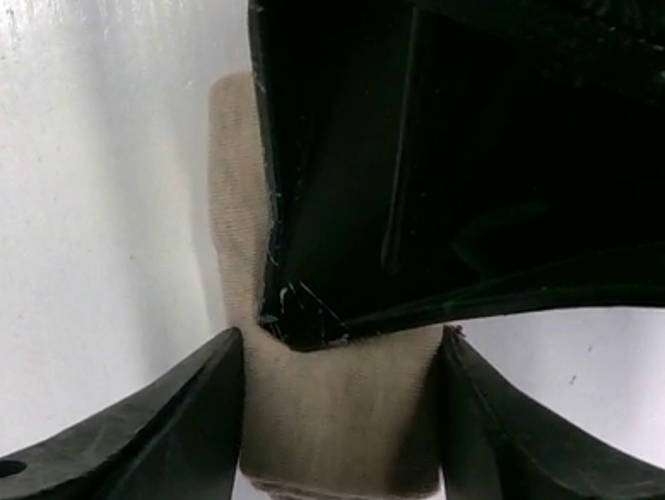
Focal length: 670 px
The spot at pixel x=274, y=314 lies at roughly 12.9cm from the camera.
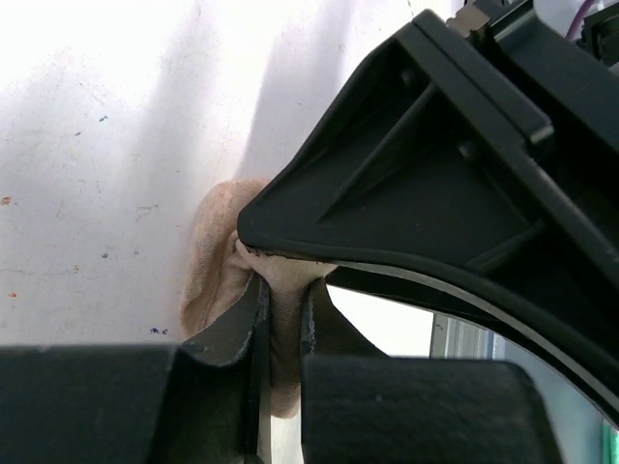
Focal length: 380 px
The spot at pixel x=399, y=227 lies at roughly 9.4cm from the camera.
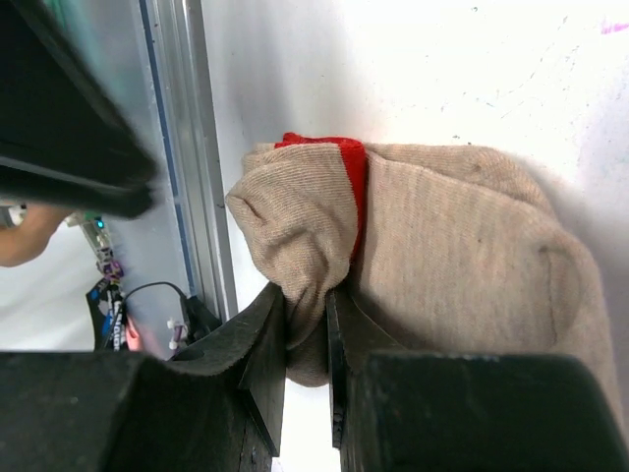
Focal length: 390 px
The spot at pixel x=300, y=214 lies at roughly 11.5cm from the camera.
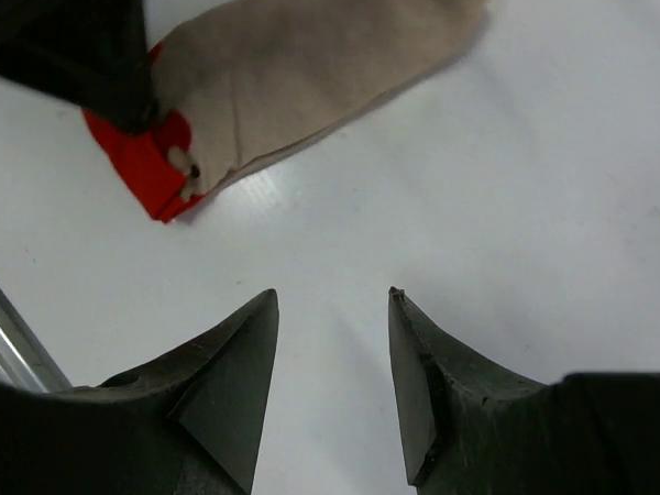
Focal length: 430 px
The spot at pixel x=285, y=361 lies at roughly 25.3cm from the camera.
